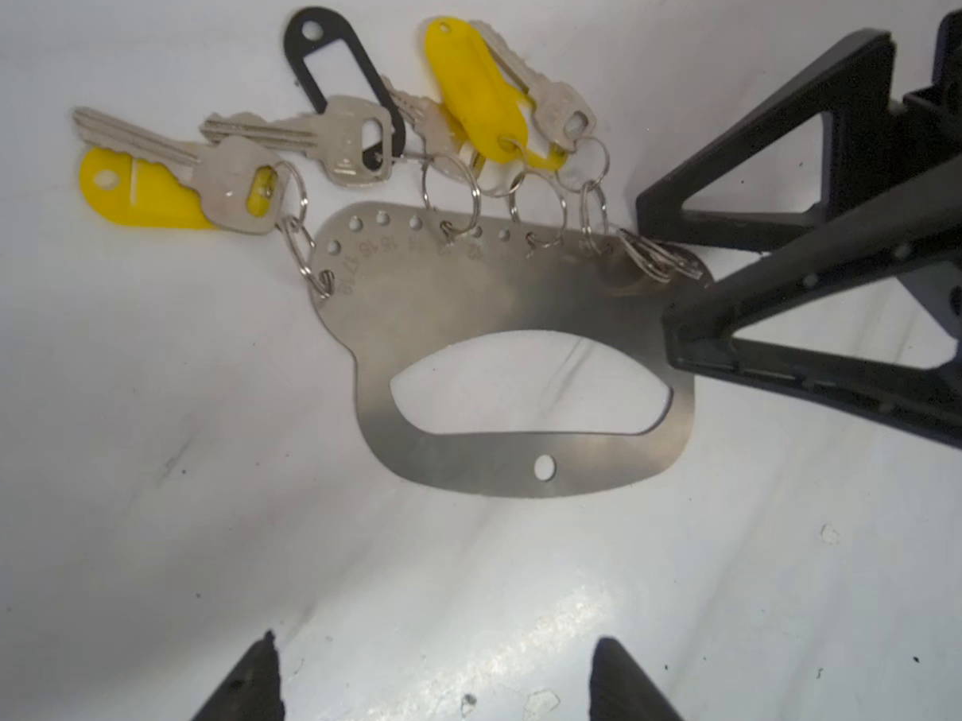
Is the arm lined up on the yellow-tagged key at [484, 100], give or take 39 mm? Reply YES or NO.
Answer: NO.
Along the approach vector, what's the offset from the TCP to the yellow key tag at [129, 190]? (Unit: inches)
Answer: Something like 3.4 in.
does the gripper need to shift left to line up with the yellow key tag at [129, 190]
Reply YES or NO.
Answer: YES.
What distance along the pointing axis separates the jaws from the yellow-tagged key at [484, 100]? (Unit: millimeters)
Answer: 134 mm ahead.
